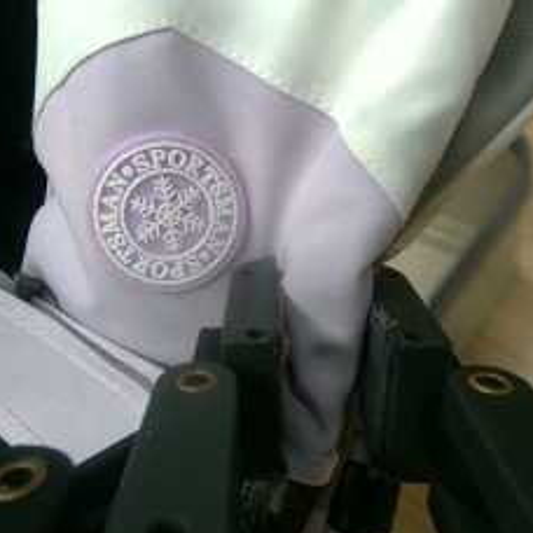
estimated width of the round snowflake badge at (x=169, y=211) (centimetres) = 3
